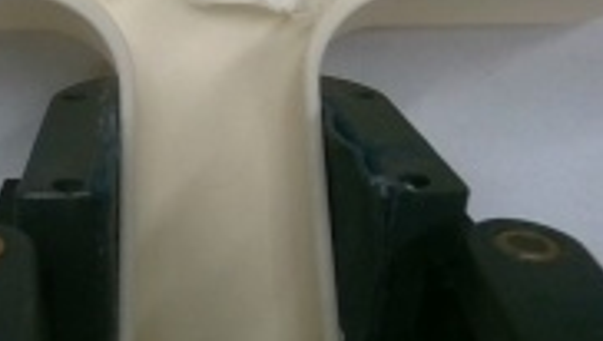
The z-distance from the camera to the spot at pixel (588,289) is 0.07 m.
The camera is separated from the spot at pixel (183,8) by 0.10 m.
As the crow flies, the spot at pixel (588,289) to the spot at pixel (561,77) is 0.07 m.
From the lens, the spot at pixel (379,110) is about 0.09 m away.
